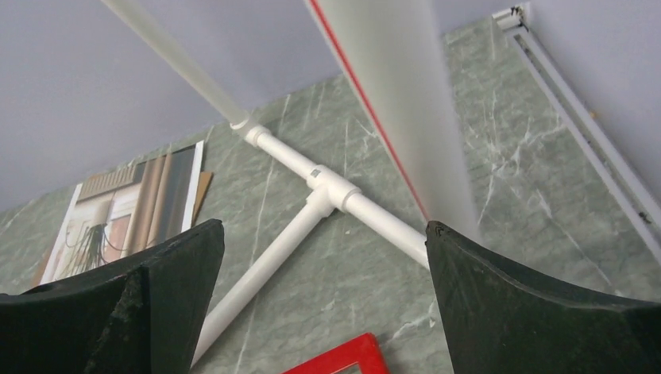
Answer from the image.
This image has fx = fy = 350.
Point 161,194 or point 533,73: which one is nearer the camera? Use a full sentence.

Between point 161,194 and point 533,73, the lens is nearest to point 533,73.

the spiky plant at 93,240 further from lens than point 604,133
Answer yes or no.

Yes.

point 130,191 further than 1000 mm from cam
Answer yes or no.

No.

